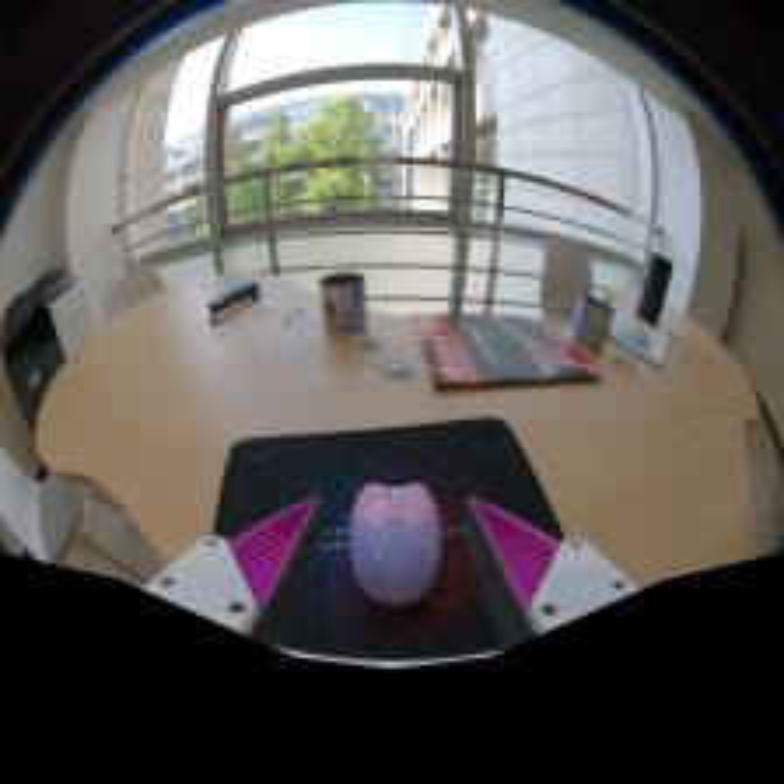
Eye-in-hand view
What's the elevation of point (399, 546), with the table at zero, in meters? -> 0.039 m
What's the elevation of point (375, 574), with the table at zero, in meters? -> 0.034 m
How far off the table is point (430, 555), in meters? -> 0.036 m
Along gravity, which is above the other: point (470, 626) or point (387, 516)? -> point (387, 516)
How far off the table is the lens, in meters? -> 0.233 m
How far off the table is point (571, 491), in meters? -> 0.000 m
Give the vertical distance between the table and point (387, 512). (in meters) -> 0.033 m
